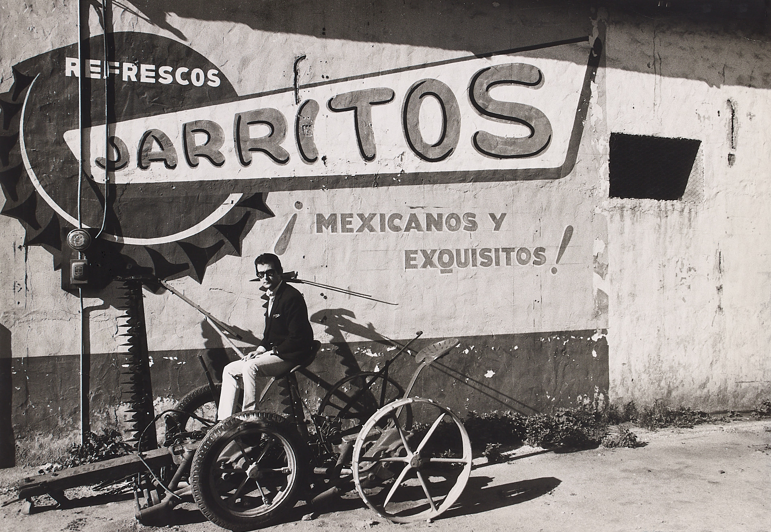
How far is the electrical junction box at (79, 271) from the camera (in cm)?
454.3
